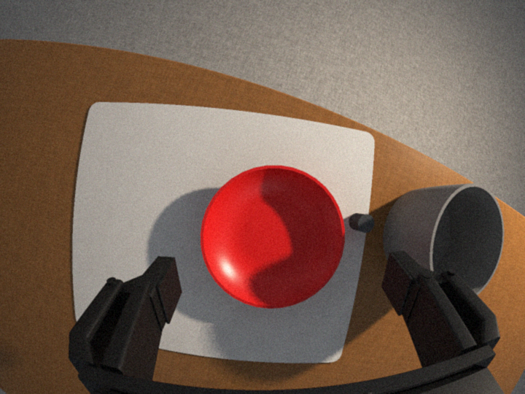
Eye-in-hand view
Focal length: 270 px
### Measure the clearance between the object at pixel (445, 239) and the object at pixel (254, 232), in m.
Approximately 0.059 m

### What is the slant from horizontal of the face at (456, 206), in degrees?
Approximately 87°

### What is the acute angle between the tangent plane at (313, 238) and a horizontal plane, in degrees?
Approximately 22°

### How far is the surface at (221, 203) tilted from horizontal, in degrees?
Approximately 48°

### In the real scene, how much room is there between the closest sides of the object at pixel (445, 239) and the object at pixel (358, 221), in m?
Approximately 0.028 m

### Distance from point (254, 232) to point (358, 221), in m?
Approximately 0.105 m

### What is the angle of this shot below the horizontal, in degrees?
Approximately 86°

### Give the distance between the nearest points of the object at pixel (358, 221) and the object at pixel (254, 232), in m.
Approximately 0.016 m

